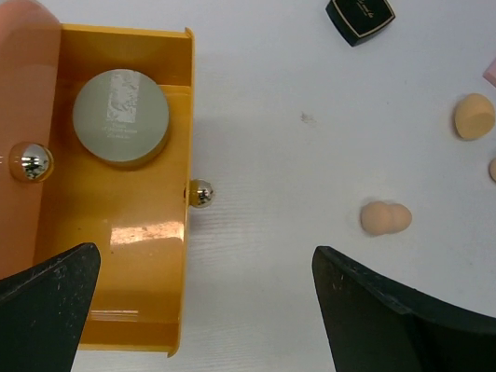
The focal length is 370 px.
1. Is it wrong to say the round compact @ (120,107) isn't to the right of the silver knob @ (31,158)?
yes
2. If this image were shown on a transparent display and viewed from its back, is the silver knob to the right or left of the round compact?
right
3. Would the gripper need to open wider for the silver knob than for the round compact?
no
4. Would placing the round compact require more free space than placing the silver knob?
yes
5. Does `assert z(the round compact) <= z(the silver knob)` pass, with z the distance along the camera's optical axis?
no
6. With two side-by-side cameras at this spot, which would have the bigger pixel offset between views: the round compact or the silver knob?
the silver knob
